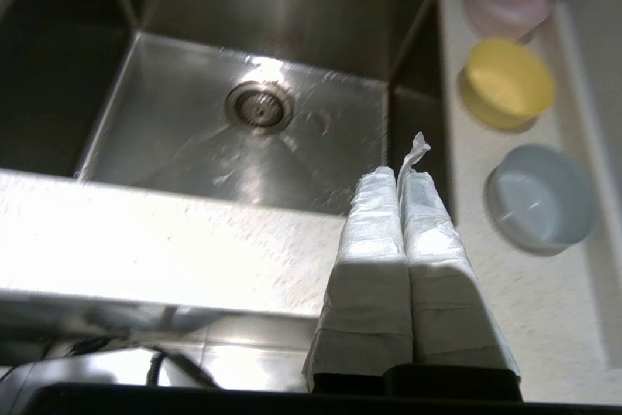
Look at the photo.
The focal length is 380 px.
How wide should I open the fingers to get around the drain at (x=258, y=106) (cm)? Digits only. 11.3
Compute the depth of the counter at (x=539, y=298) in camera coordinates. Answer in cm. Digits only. 38.1
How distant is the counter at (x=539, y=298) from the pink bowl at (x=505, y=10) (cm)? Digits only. 39.4
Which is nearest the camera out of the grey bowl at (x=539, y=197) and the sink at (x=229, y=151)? grey bowl
